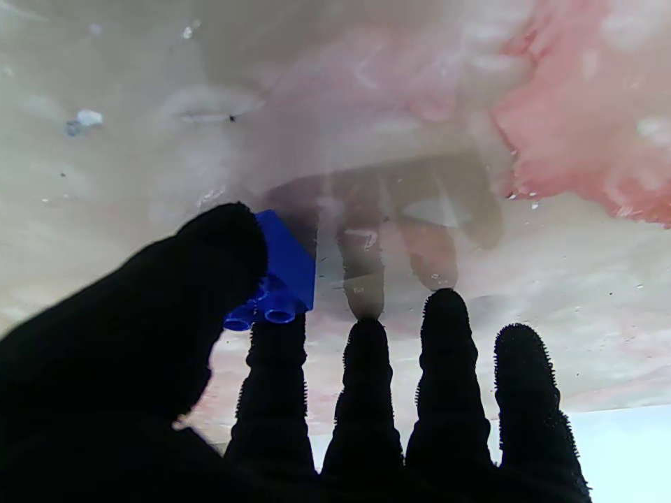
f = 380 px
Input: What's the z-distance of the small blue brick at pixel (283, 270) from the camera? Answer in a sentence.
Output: From where the picture was taken, the small blue brick at pixel (283, 270) is about 4.7 inches away.
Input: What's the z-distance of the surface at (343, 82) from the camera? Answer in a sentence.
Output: From where the picture was taken, the surface at (343, 82) is about 3.5 inches away.
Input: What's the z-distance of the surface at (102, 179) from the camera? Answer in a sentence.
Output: From where the picture was taken, the surface at (102, 179) is about 4.3 inches away.
